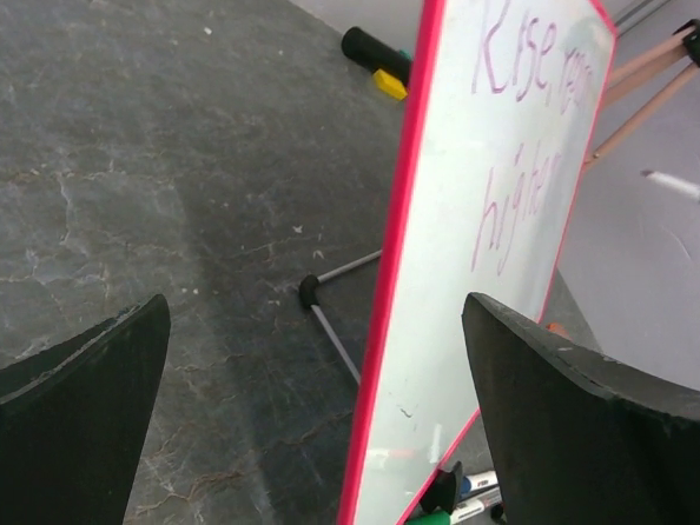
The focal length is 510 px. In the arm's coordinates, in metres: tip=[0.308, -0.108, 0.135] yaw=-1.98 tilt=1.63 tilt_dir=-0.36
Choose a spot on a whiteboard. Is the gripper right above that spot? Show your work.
Whiteboard: pixel (517, 33)
Where the gripper would land: (126, 445)
Error right in the image ~ 0.048 m
Error up in the image ~ 0.124 m
Image right, in the arm's axes = (cos(yaw), sin(yaw)) = (cos(-1.98), sin(-1.98)) = (-0.398, -0.917)
Image up, in the arm's axes = (-sin(yaw), cos(yaw)) = (0.917, -0.398)
Move = error right * image right + error up * image up = 0.048 * (-0.398, -0.917) + 0.124 * (0.917, -0.398) = (0.095, -0.093) m
Goal = tip + move = (0.308, -0.108) + (0.095, -0.093) = (0.403, -0.201) m
Distance to move = sqrt(0.095**2 + (-0.093)**2) = 0.133 m
Lined up (within 0.02 m)? 0.133 >= 0.02, so no
